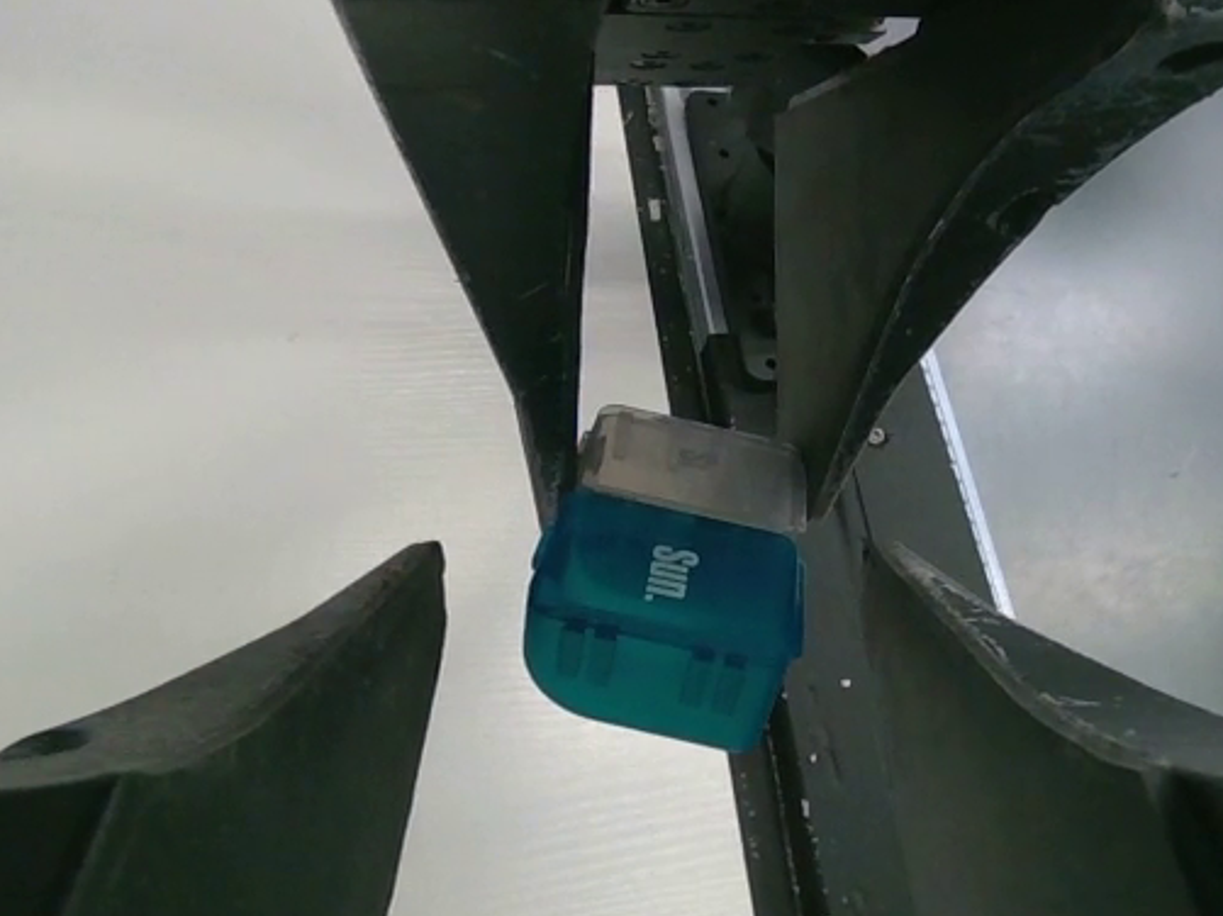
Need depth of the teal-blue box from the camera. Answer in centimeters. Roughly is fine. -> 14 cm
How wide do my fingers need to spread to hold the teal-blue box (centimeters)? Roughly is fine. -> 4 cm
